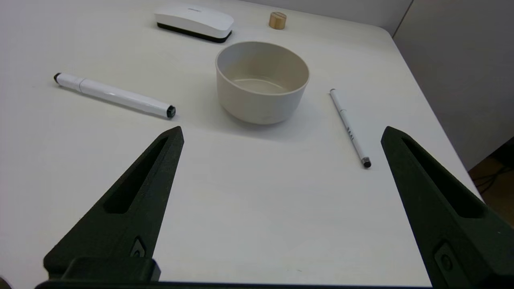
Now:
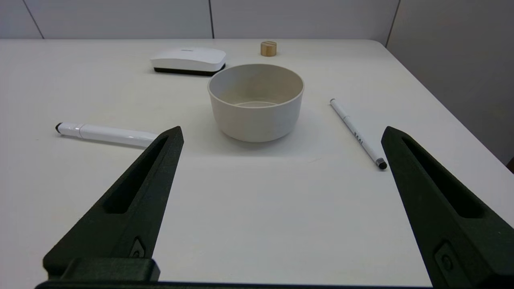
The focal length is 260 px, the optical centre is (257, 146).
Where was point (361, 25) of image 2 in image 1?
[374, 10]
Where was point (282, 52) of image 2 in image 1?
[290, 26]
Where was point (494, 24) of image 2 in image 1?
[501, 33]
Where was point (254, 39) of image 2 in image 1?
[264, 7]
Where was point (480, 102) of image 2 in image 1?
[466, 106]
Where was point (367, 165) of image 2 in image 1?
[353, 162]
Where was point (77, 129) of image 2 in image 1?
[76, 83]
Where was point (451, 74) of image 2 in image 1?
[448, 75]
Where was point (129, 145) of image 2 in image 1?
[129, 107]
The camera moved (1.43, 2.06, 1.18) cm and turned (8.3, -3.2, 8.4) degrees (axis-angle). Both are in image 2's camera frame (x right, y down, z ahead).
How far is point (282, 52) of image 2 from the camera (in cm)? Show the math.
Same point in image 1: (290, 26)
Lens distortion: small
With the camera's turn undone = (290, 26) rotated by (-8.3, 3.2, -8.4) degrees = (288, 64)
Disparity in y = 64 − 52 = 12 px
Pixels from centre = 64 − 146 = -82 px
Depth = (focal length × move down − pixels from centre × move ahead) ÷ disparity = (260 × 2.06 − (-82) × 1.18) ÷ 12 = (535.6 − (-96.76)) ÷ 12 = 632.36 ÷ 12 = 52.7 cm
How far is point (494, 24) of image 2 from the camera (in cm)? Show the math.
Same point in image 1: (501, 33)
Lens distortion: small
With the camera's turn undone = (501, 33) rotated by (-8.3, 3.2, -8.4) degrees = (497, 36)
Disparity in y = 36 − 24 = 12 px
Pixels from centre = 36 − 146 = -110 px
Depth = (focal length × move down − pixels from centre × move ahead) ÷ disparity = (260 × 2.06 − (-110) × 1.18) ÷ 12 = (535.6 − (-129.8)) ÷ 12 = 665.4 ÷ 12 = 55.4 cm
